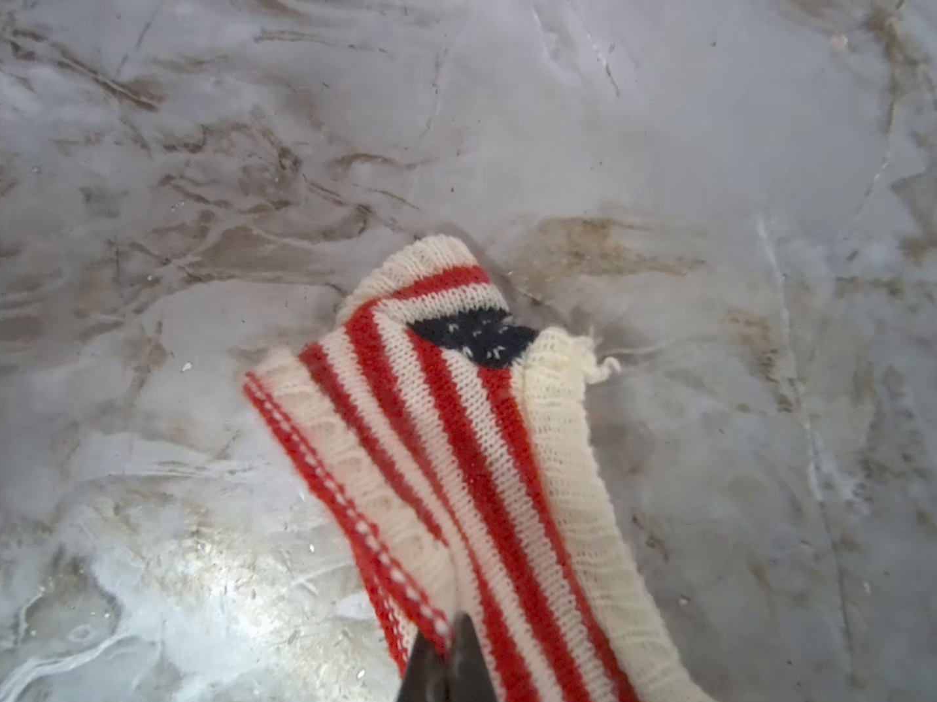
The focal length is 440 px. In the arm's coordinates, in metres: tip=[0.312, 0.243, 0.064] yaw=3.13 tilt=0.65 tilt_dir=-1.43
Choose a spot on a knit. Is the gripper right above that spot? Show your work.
Knit: at (423, 415)
Spot straight below the gripper: (452, 597)
Error right in the picture ≈ -0.009 m
Error up in the picture ≈ 0.049 m
Picture right, in the arm's axes = (cos(yaw), sin(yaw)) = (cos(3.13), sin(3.13)) = (-1.000, 0.012)
Picture up, in the arm's axes = (-sin(yaw), cos(yaw)) = (-0.012, -1.000)
Move = error right × picture right + error up × picture up = -0.009 × (-1.000, 0.012) + 0.049 × (-0.012, -1.000) = (0.008, -0.049) m
New position = tip + move = (0.312, 0.243) + (0.008, -0.049) = (0.320, 0.194) m
Distance to move = √(0.008² + (-0.049)²) = 0.050 m
Lined up (within 0.02 m)? 0.050 ≥ 0.02, so no
